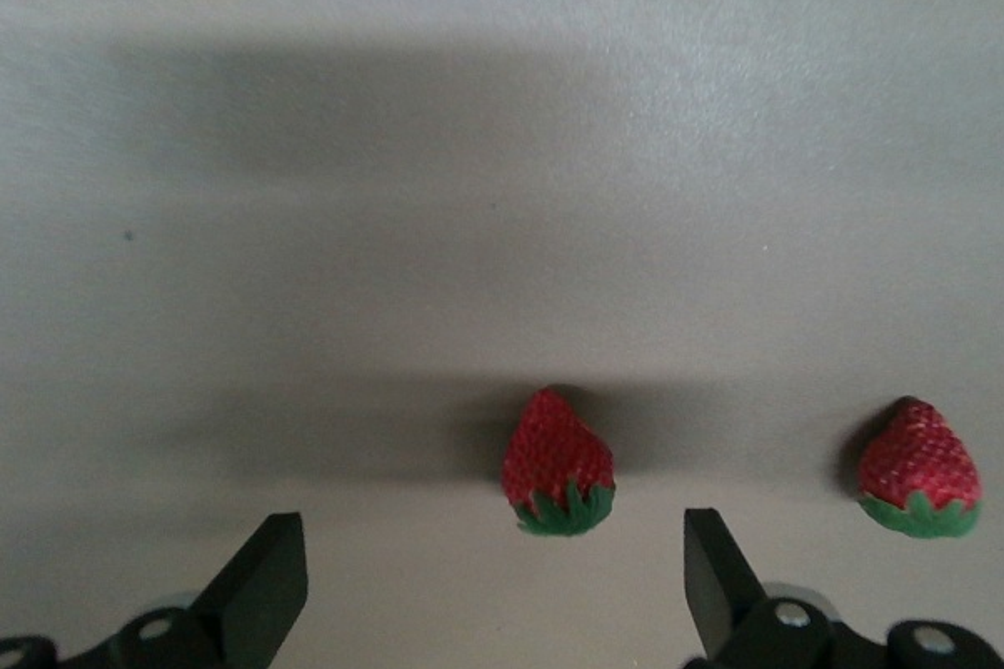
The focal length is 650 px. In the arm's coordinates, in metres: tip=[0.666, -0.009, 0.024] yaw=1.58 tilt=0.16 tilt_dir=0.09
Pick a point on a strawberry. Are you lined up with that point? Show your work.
Strawberry: pixel (557, 479)
Where the gripper would land: (499, 458)
Error right in the picture ~ 0.016 m
Error up in the picture ~ 0.009 m (measured parallel to the ground, though from here the point appears below the landing spot)
Picture right, in the arm's axes = (cos(yaw), sin(yaw)) = (cos(1.58), sin(1.58)) = (-0.009, 1.000)
Picture up, in the arm's axes = (-sin(yaw), cos(yaw)) = (-1.000, -0.009)
Move = error right * picture right + error up * picture up = 0.016 * (-0.009, 1.000) + 0.009 * (-1.000, -0.009) = (-0.009, 0.016) m
New position = tip + move = (0.666, -0.009) + (-0.009, 0.016) = (0.657, 0.007) m
Length of the move = sqrt((-0.009)**2 + 0.016**2) = 0.018 m
Lined up (within 0.02 m)? 0.018 < 0.02, so yes
